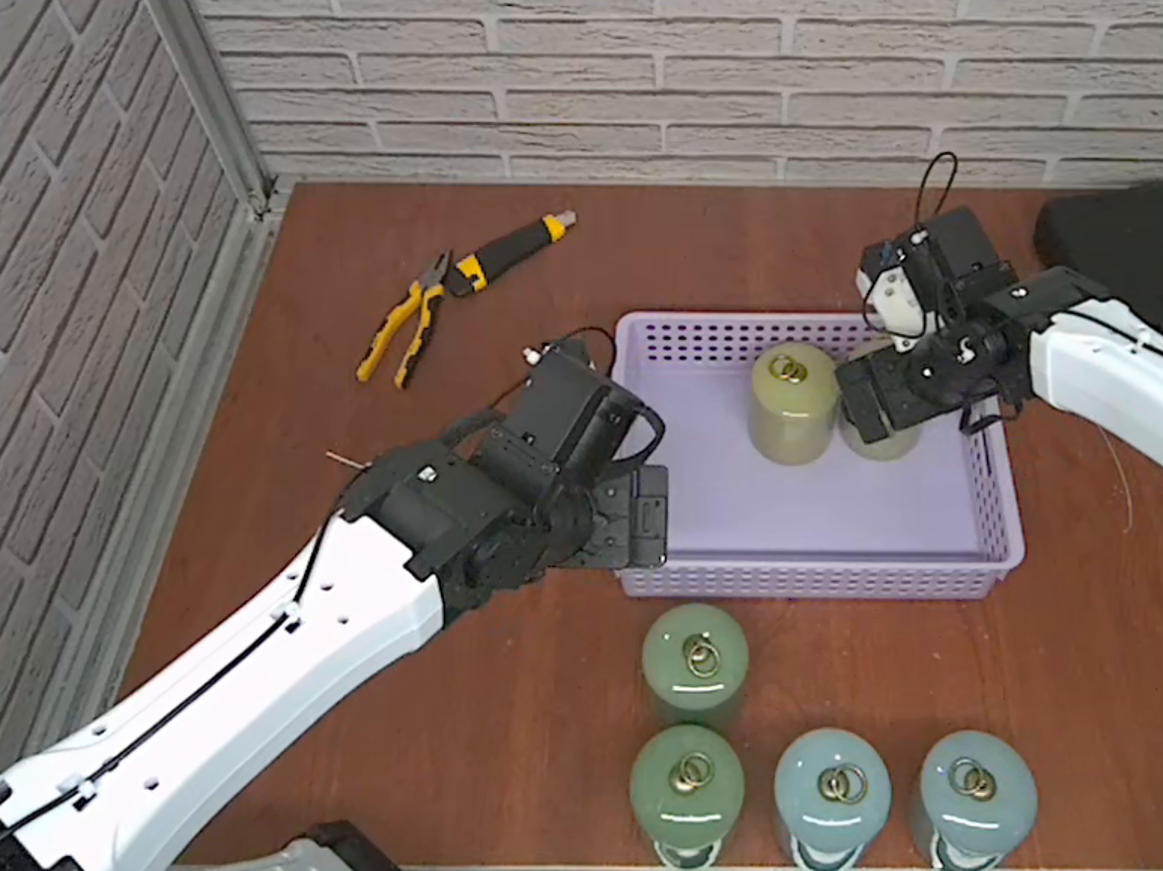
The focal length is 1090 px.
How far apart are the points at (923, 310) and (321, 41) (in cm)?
70.8
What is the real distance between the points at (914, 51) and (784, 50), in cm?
13.4
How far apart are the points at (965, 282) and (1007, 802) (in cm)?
36.0
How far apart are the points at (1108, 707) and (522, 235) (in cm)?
71.9
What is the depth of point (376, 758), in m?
0.843
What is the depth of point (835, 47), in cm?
112.8
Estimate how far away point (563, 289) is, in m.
1.155
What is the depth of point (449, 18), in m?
1.103
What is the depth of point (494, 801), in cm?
82.8
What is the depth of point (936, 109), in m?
1.185
